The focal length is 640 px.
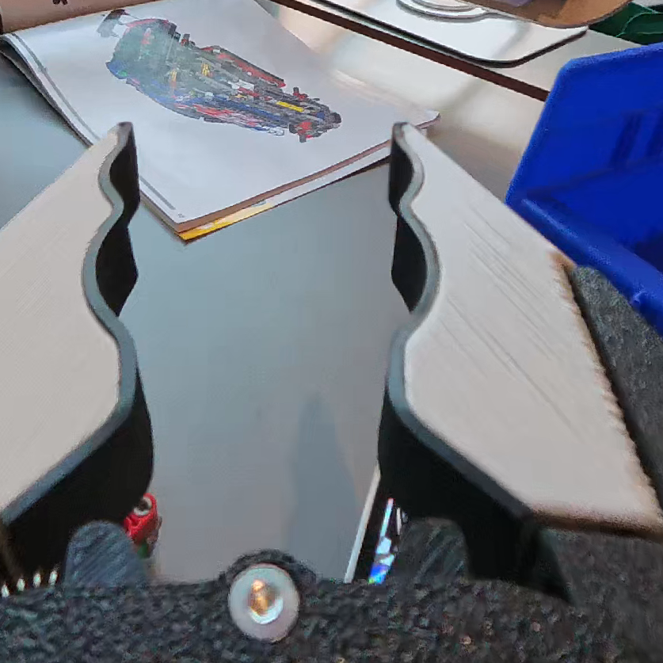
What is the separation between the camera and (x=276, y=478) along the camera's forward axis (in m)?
0.219

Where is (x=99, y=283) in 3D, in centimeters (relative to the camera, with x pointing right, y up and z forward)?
(-3.4, 0.7, 8.9)

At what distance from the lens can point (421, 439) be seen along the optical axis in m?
0.075

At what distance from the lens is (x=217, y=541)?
8.00 inches

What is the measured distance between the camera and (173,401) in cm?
23.3

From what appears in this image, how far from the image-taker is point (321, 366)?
0.828 feet

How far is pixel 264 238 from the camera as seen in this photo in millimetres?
300

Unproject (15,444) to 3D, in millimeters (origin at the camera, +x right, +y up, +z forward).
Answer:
(-34, -11, 69)

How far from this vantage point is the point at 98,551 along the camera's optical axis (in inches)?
2.44

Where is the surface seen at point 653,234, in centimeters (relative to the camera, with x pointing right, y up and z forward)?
(15.7, 5.2, 32.9)

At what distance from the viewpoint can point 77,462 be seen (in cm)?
6.8

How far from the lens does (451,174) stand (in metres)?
0.115
